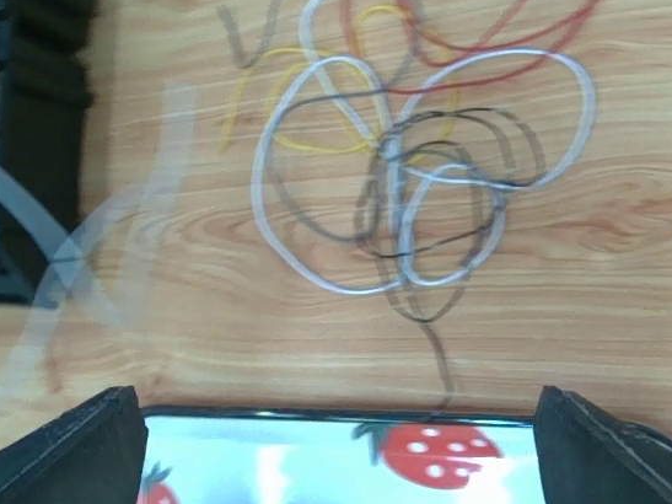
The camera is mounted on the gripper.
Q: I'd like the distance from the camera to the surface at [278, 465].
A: 455 millimeters
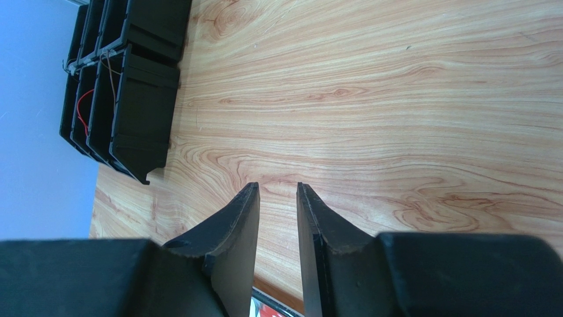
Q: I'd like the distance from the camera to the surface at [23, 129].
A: 599 millimeters
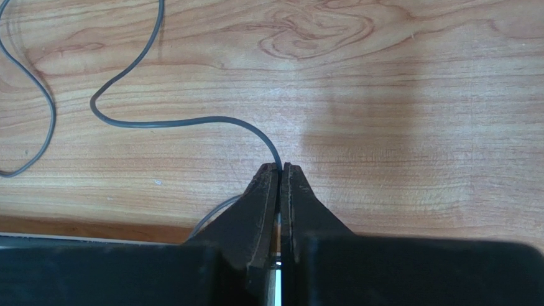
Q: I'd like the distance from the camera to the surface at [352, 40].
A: 152 millimeters
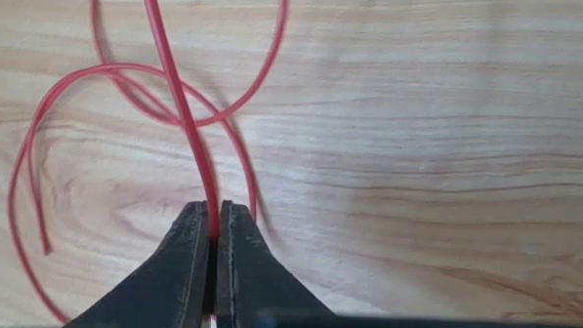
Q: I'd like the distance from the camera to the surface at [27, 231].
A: 238 millimeters
